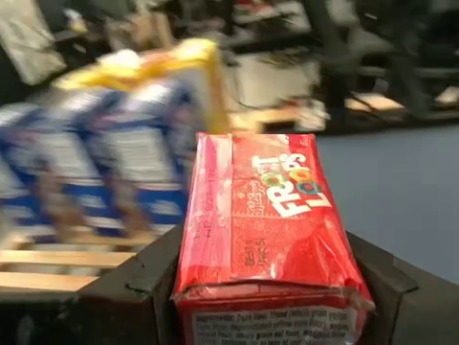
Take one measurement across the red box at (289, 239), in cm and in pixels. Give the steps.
True size ~ 3.8 cm
Edges: (184, 239), (346, 239)
Apparent size = 346 - 184 = 162 px
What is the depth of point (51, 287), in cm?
26.2
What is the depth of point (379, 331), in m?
0.065
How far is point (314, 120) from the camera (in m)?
0.723
